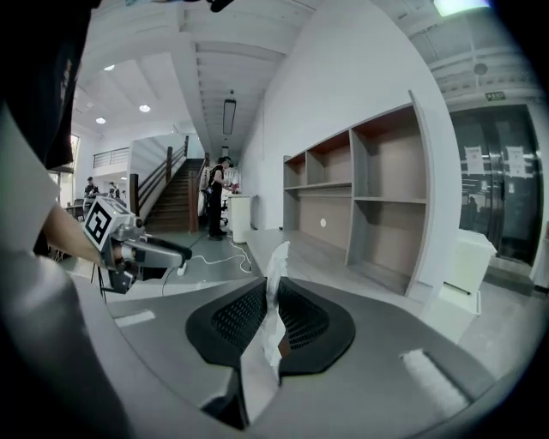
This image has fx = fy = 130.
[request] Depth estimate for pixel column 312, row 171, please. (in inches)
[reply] Approximately 27.9 in
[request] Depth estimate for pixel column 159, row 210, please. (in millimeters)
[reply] Approximately 2739 mm
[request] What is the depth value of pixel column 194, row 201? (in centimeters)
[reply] Approximately 236.4 cm
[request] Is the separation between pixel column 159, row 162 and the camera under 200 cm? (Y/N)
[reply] N
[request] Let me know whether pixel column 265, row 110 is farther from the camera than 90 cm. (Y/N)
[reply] Y
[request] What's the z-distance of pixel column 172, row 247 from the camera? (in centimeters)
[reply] Approximately 22.1 cm
